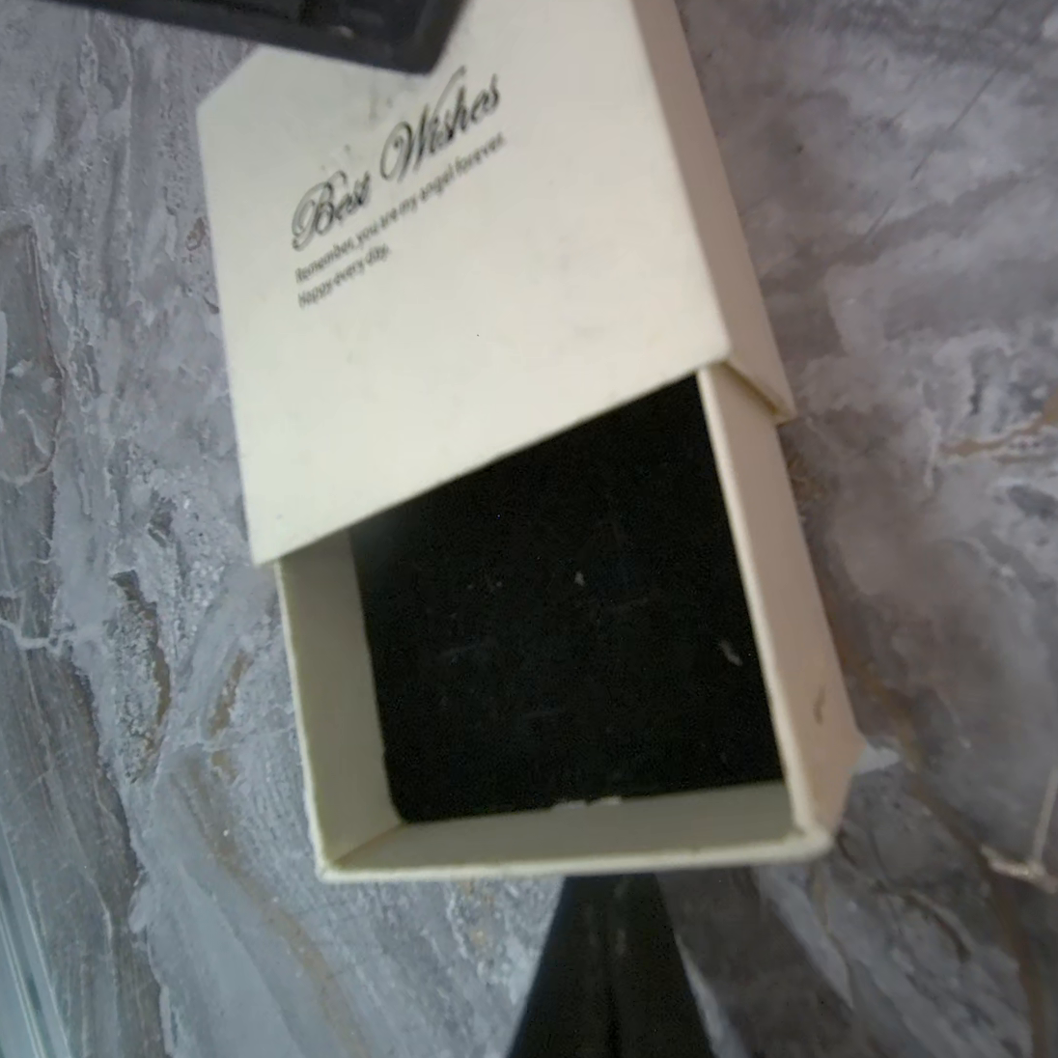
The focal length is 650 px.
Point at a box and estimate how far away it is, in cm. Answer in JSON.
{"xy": [512, 396], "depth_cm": 8.4}
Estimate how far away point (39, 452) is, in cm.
21.0
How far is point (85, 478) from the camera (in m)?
0.195
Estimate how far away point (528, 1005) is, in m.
0.065
